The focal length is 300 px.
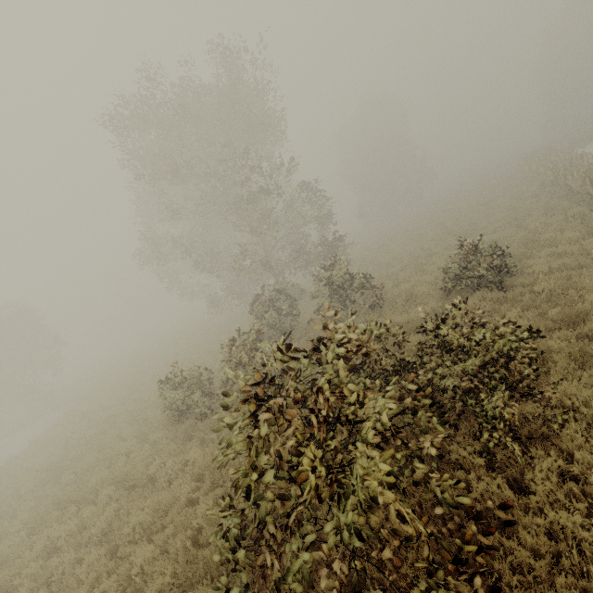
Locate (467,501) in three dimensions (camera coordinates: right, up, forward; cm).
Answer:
(180, -216, 313)

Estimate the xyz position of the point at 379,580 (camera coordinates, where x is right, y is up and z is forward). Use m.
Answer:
(1.06, -3.64, 3.80)

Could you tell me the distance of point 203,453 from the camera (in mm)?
8750

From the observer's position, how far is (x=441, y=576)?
3.37m

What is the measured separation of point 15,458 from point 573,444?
25304 millimetres

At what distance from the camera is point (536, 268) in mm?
9562

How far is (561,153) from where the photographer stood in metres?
22.7

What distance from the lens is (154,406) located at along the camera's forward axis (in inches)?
611

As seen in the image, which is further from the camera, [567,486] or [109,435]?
[109,435]

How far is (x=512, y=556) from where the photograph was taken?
3521 millimetres

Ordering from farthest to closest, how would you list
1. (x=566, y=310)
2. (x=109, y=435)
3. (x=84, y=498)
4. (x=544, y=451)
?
(x=109, y=435) → (x=84, y=498) → (x=566, y=310) → (x=544, y=451)

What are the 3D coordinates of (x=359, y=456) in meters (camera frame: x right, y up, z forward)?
(0.73, -1.88, 3.48)

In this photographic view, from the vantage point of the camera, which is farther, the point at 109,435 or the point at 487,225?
the point at 487,225

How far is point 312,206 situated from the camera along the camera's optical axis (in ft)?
71.7

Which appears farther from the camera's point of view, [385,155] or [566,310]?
[385,155]

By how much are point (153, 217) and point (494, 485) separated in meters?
30.8

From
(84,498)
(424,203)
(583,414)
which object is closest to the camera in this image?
(583,414)

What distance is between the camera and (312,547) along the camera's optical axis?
435 centimetres

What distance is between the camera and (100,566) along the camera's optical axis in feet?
20.2
